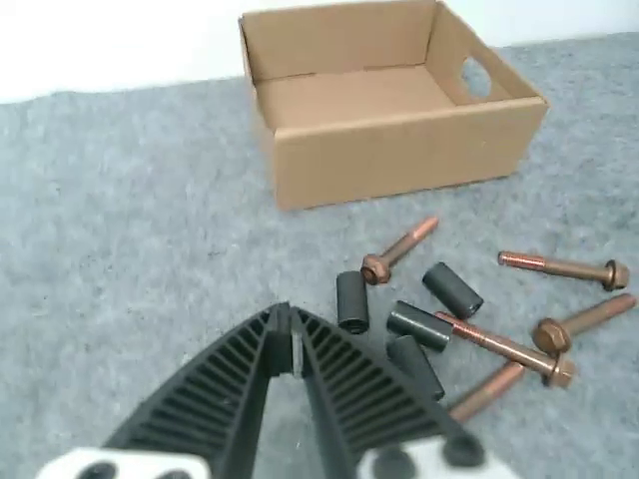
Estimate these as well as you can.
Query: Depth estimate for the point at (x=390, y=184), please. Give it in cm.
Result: 27.5
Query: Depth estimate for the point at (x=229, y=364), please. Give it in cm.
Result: 10.5
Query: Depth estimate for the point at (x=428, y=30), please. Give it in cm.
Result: 38.2
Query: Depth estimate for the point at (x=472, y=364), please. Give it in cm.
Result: 22.2
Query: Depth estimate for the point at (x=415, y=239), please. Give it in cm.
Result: 25.1
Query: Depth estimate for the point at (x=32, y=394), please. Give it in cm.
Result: 19.4
